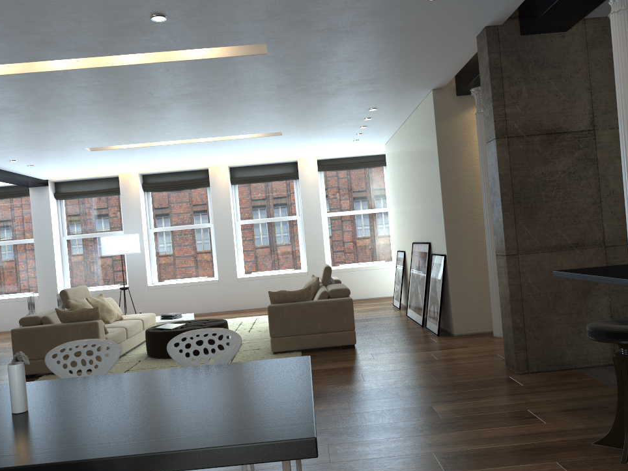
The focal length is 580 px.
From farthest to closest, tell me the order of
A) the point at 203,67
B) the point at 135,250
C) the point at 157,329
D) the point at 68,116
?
the point at 135,250, the point at 157,329, the point at 68,116, the point at 203,67

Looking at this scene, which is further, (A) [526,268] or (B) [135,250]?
(B) [135,250]

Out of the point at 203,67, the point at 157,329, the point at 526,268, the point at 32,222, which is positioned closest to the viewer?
the point at 526,268

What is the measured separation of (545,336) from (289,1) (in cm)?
342

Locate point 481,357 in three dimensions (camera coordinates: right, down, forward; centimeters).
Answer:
(165, 121, 567)

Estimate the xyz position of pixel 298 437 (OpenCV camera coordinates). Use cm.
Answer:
(-5, 58, 166)

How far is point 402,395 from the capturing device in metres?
4.62

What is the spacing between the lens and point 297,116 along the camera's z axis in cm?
788

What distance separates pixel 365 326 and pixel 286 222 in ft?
14.6

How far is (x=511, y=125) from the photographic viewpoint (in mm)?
4951

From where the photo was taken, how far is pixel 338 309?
6724 millimetres

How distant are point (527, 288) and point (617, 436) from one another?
74.1 inches

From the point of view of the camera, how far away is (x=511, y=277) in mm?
4935

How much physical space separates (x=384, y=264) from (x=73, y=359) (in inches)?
359

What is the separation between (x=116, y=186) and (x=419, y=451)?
10243 millimetres

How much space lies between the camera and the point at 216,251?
39.1ft

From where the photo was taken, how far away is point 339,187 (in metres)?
12.4

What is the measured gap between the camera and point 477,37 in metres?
5.20

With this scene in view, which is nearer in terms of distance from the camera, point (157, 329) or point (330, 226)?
point (157, 329)

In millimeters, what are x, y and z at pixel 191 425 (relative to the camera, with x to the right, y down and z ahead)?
(-399, 616, 1873)

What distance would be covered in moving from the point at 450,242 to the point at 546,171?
85.1 inches

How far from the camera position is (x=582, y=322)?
494cm

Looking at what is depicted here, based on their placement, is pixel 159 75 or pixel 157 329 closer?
pixel 159 75
